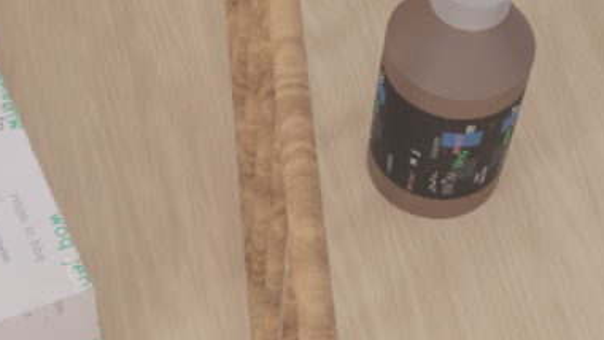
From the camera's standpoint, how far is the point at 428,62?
0.563m

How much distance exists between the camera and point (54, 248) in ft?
1.746

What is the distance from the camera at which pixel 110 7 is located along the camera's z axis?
0.690m

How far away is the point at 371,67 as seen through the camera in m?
0.677

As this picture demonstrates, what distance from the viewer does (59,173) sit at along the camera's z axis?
0.636m

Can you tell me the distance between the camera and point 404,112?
584mm

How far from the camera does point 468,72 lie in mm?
560

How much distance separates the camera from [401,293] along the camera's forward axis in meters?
0.611

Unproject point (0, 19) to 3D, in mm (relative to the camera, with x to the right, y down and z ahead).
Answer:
(-138, -69, 682)

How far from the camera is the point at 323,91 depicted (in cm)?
66.8

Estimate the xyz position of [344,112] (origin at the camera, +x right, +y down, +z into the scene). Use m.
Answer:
(0.019, -0.026, 0.662)
